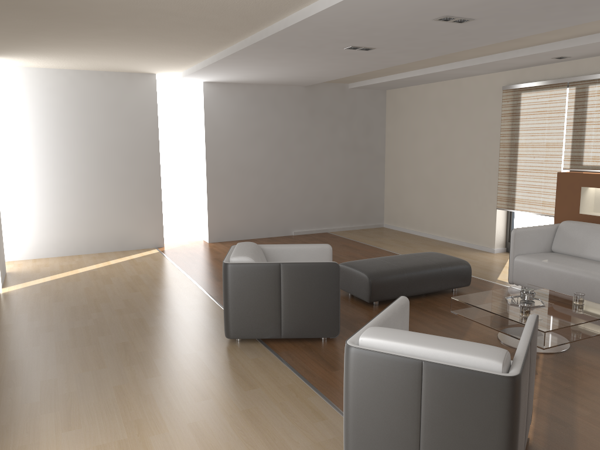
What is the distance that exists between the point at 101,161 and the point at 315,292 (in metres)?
4.77

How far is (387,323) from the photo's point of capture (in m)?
2.75

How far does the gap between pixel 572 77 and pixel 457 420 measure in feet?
17.5

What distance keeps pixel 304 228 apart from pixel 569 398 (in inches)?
243

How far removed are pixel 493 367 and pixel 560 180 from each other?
493 cm

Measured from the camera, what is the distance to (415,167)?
8857 millimetres

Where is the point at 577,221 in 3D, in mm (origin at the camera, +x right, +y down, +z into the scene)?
(3262, -45, 6110)

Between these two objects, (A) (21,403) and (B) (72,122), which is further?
(B) (72,122)

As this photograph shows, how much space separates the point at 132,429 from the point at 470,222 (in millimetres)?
6142

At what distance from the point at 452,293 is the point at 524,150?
2548 millimetres

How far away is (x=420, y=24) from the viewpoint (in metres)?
4.21

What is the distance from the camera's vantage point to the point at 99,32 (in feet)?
15.8

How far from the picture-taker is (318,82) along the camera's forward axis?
8.21m

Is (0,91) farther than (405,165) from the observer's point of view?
No

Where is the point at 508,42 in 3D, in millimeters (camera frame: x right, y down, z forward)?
(2175, -1906, 5425)

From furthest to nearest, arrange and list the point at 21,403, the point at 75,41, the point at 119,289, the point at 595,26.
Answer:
the point at 119,289 > the point at 75,41 > the point at 595,26 > the point at 21,403

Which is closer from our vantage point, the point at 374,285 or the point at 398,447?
the point at 398,447

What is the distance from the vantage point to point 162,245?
8.01 m

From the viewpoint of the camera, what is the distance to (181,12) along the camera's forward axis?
4088 mm

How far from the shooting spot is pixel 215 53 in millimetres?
5969

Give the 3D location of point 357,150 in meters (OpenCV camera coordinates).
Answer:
(1.04, -1.33, 9.33)

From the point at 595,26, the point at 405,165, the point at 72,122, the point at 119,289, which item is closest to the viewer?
the point at 595,26

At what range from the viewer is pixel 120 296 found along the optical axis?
5412mm
